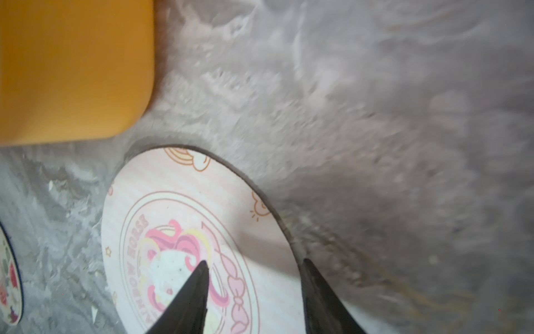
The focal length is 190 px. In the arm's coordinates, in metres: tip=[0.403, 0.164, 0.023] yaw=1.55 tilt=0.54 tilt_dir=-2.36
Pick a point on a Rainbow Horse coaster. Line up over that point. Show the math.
Rainbow Horse coaster: pixel (179, 219)
Going straight down, the gripper lands at: (266, 259)
Error right in the picture ≈ -0.063 m
Error up in the picture ≈ 0.012 m
Picture right, in the arm's axes = (cos(yaw), sin(yaw)) = (cos(1.55), sin(1.55)) = (0.021, 1.000)
Picture up, in the arm's axes = (-sin(yaw), cos(yaw)) = (-1.000, 0.021)
Move = error right * picture right + error up * picture up = -0.063 * (0.021, 1.000) + 0.012 * (-1.000, 0.021) = (-0.013, -0.063) m
New position = tip + move = (0.403, 0.164) + (-0.013, -0.063) = (0.390, 0.101) m
Distance to move = sqrt((-0.013)^2 + (-0.063)^2) = 0.064 m
Lined up already (within 0.02 m)? 0.064 >= 0.02, so no
